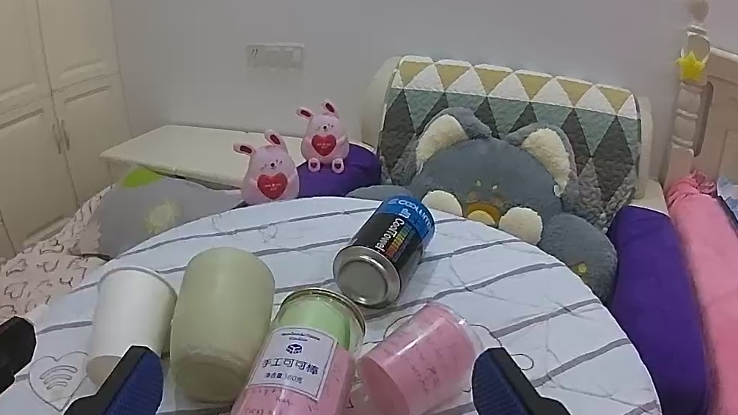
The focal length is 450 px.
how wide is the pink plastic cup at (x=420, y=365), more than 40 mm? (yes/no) Yes
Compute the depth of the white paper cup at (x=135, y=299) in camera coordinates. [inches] 13.1
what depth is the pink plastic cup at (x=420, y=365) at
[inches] 10.5
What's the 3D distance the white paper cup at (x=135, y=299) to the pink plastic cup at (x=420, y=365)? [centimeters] 21.8
